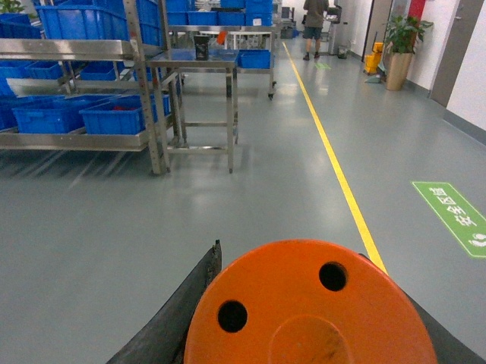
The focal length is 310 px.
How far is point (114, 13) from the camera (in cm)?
171.5
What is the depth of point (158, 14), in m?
2.277
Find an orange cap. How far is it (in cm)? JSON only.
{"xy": [307, 311], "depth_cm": 6.7}
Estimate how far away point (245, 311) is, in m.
0.068
